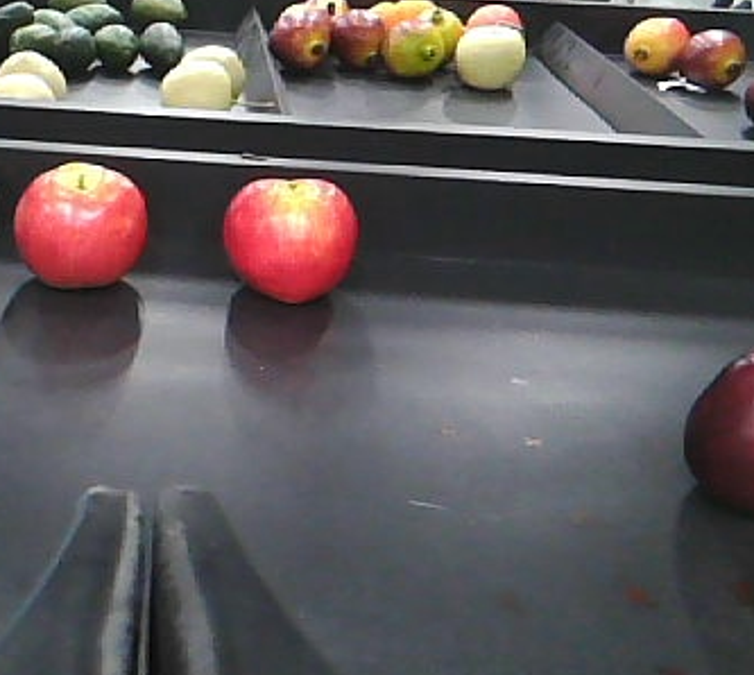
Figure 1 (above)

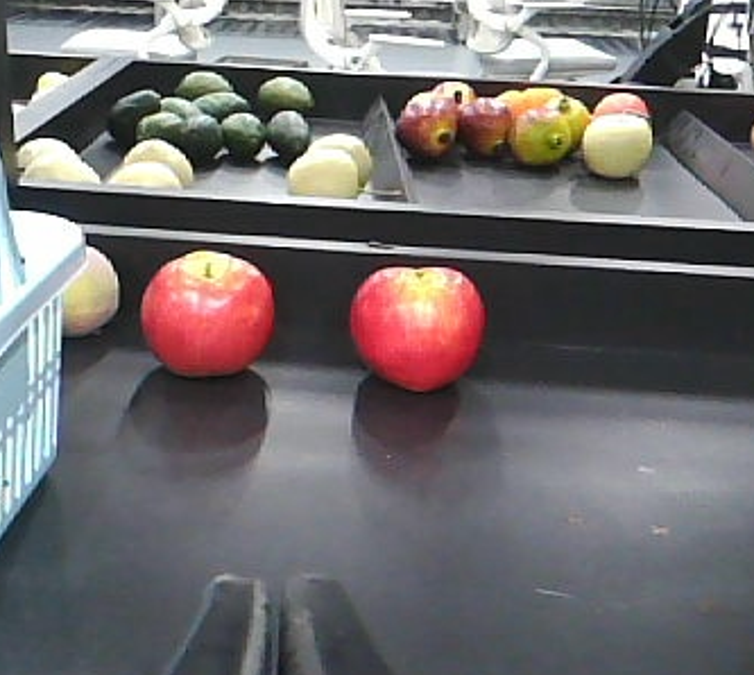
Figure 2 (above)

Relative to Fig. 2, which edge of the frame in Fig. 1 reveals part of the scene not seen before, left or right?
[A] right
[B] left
A

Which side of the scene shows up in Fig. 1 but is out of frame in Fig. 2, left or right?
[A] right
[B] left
A

